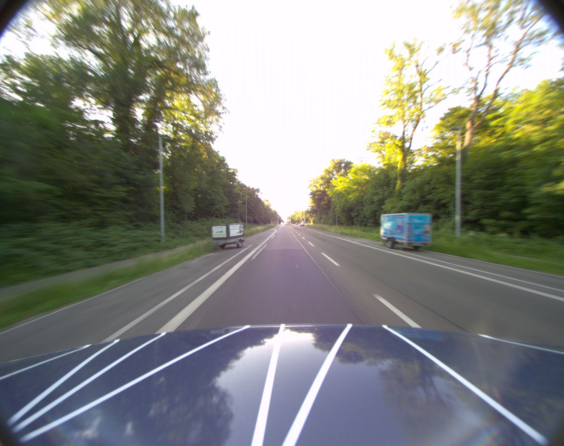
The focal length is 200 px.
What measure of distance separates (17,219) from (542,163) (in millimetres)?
31297

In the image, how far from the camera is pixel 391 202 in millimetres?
23328

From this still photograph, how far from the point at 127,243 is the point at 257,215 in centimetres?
6015

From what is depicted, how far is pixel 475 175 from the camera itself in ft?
49.9

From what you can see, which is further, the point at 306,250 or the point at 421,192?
the point at 421,192

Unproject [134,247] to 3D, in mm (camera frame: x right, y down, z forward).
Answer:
(-8441, 1275, 11272)

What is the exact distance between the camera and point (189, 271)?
7406mm

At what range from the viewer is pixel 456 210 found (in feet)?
55.6

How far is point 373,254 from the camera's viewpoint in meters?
10.1

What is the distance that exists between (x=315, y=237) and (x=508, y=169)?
15430mm

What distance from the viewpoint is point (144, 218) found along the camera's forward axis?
1734cm

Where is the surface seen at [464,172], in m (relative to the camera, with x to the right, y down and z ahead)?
(14.73, -4.26, 16.07)

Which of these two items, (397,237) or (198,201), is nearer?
(397,237)

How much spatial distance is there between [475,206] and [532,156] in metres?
4.30

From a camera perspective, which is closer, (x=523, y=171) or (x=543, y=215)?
(x=543, y=215)

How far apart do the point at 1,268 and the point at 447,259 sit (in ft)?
55.4

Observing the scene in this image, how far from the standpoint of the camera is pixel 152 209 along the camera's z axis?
1934 centimetres

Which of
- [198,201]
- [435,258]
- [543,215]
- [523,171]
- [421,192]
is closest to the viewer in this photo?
[435,258]

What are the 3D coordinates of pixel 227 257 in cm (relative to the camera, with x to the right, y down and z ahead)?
(-281, 165, 1004)

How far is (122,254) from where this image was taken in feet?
35.1

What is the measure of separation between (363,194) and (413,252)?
27.7 metres

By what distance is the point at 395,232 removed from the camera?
11593 millimetres

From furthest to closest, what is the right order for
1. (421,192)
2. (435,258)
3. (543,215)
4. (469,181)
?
1. (421,192)
2. (469,181)
3. (543,215)
4. (435,258)
